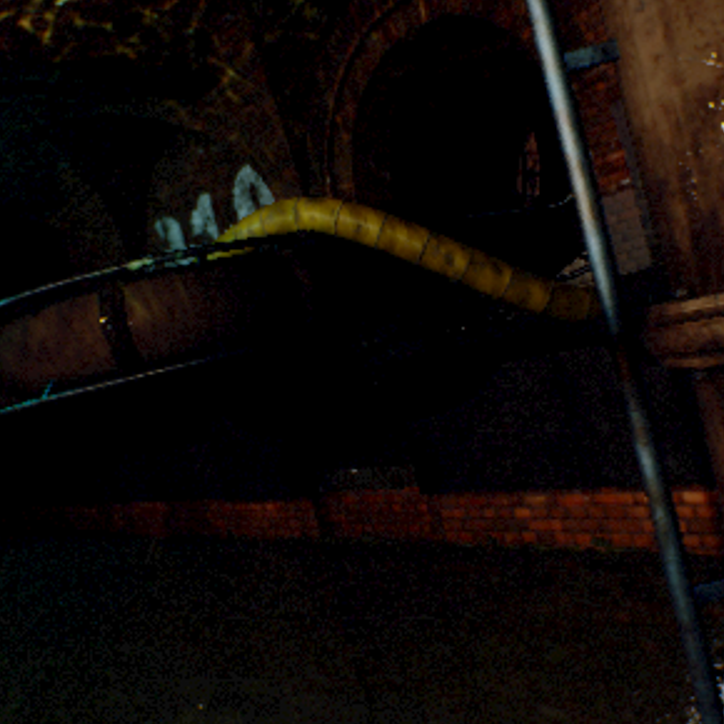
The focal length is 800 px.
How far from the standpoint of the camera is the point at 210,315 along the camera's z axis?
809cm

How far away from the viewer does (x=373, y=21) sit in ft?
30.4

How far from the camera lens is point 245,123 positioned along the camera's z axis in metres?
10.5

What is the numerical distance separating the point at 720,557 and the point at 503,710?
2702 millimetres

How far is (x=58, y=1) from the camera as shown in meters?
7.82

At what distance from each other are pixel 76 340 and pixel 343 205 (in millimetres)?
3087

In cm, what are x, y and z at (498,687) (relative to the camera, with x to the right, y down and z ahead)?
(119, 282, 689)

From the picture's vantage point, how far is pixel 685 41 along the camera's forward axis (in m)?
2.75

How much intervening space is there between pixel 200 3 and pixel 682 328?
7.50 metres

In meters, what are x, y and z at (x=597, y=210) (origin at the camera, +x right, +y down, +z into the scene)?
(0.92, -0.58, 3.07)

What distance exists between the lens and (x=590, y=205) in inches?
121

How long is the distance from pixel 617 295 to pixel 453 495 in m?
4.00

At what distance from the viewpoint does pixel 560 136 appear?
10.1 feet

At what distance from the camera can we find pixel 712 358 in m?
2.81

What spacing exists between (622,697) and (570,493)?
1.59 meters

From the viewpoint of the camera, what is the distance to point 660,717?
3429mm

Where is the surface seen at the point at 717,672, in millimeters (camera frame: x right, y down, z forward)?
(1657, 1443, 3677)
